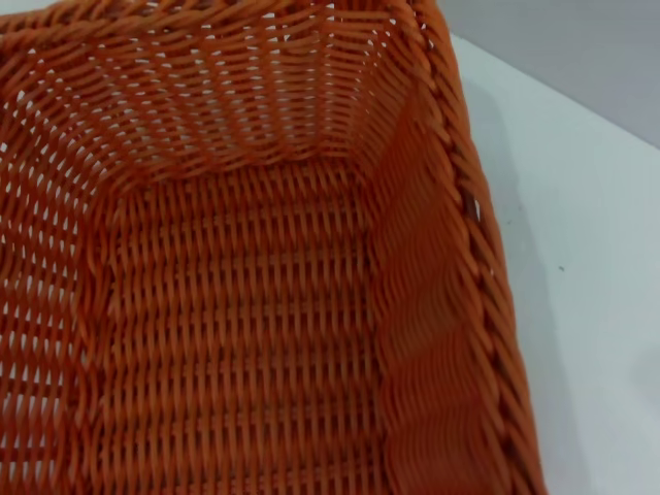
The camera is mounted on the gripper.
Operator: What's the length of the vector from pixel (169, 465) to the basket located at (238, 310)? (Unit: millimetres) Tell me briefly.
Robot: approx 72 mm
Operator: Which one is less deep in the scene, pixel (169, 465) or pixel (545, 44)? Tell me briefly.
Robot: Pixel (169, 465), I think.
Operator: Looking at this photo, what's the depth of the basket located at (238, 310)? (Unit: millimetres) Tell me briefly.
Robot: I'd say 293 mm.
Operator: Pixel (369, 282) — depth? (Unit: millimetres) Tell me briefly.
Robot: About 293 mm from the camera.
Operator: Measure how far pixel (627, 431) and pixel (378, 420) are from each other. (Unit: millimetres) Tell me briefly.
Robot: It's about 107 mm.
Operator: Checking: how far is pixel (627, 431) from my camera right now? (Unit: millimetres) Tell me briefly.
Robot: Pixel (627, 431) sits about 270 mm away.
Operator: How far away from the viewer does pixel (596, 226) sit? (Unit: millimetres) Tell me briefly.
Robot: Around 309 mm.
Operator: Along the viewing direction, how far away is pixel (378, 420)? (Unit: millimetres) Tell me briefly.
Robot: Approximately 266 mm.
